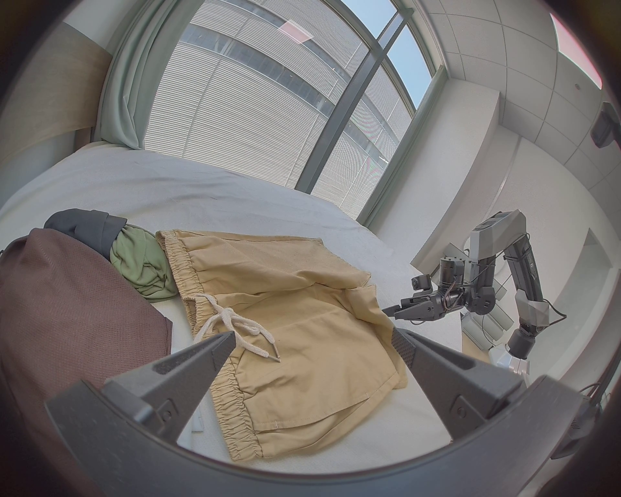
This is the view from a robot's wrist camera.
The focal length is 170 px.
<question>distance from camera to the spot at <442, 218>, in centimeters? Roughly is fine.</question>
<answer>~158 cm</answer>
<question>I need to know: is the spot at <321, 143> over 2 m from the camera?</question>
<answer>no</answer>
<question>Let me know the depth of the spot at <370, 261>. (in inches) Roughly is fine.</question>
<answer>~27 in</answer>
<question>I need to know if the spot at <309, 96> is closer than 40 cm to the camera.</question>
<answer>no</answer>
